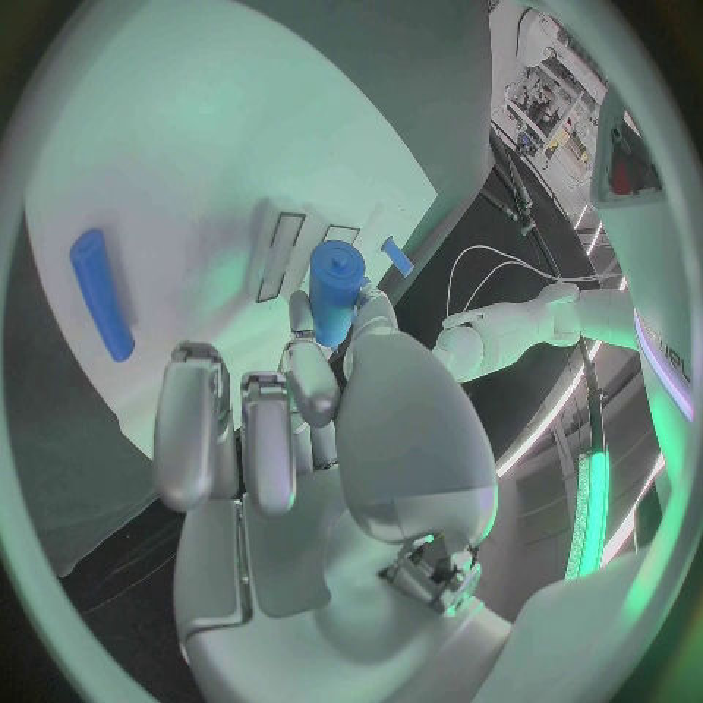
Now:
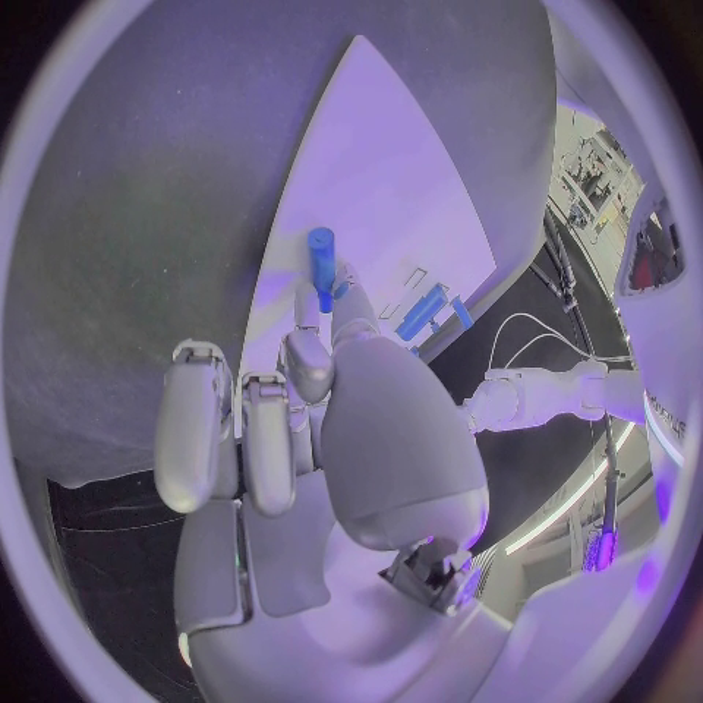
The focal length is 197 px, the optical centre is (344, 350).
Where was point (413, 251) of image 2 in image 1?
[272, 201]
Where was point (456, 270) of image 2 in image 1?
[372, 209]
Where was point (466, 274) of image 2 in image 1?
[392, 212]
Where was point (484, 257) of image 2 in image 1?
[413, 185]
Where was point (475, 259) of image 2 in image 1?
[399, 191]
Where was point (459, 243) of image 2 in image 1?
[360, 170]
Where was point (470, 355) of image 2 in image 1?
[427, 299]
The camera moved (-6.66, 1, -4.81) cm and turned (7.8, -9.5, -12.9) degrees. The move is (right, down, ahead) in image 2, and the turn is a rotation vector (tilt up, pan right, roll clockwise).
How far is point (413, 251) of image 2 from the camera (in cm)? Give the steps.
Same point in image 1: (272, 201)
Lens distortion: too large to triangulate
Depth ≈ 15.1 cm
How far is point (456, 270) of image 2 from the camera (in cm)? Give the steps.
Same point in image 1: (372, 209)
Lens distortion: too large to triangulate
Depth ≈ 21.8 cm
